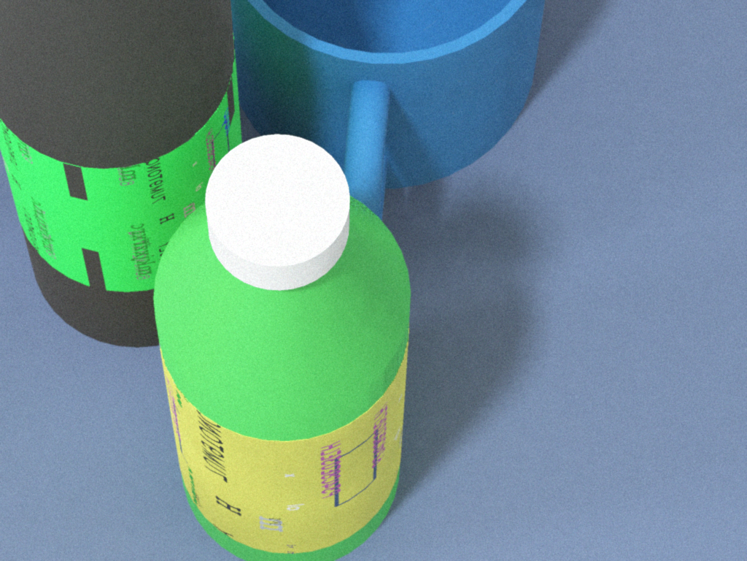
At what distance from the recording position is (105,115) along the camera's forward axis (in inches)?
24.05

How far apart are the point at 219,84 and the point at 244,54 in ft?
0.321

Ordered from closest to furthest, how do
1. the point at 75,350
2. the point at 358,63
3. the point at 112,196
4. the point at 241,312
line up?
the point at 241,312 < the point at 112,196 < the point at 358,63 < the point at 75,350

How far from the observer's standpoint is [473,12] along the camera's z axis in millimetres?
776

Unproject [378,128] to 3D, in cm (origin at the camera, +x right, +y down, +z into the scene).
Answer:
(0.1, -3.8, 69.2)

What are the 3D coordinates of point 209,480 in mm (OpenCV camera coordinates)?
(-40, 49, 670)

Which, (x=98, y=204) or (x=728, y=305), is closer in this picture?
(x=98, y=204)

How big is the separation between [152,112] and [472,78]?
0.405ft

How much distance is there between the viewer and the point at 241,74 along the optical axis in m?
0.746

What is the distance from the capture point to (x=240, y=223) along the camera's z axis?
0.567 metres

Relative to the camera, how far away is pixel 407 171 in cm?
75.0

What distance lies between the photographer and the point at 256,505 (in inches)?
26.36

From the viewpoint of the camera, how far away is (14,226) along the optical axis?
2.473 ft

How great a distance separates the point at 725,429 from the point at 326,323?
17.9cm

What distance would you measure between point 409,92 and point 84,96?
0.123 metres

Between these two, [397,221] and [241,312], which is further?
[397,221]

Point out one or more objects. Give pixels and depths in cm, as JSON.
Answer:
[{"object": "bottle", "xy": [284, 355], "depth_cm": 59.4}]

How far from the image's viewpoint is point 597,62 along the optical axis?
0.775 meters
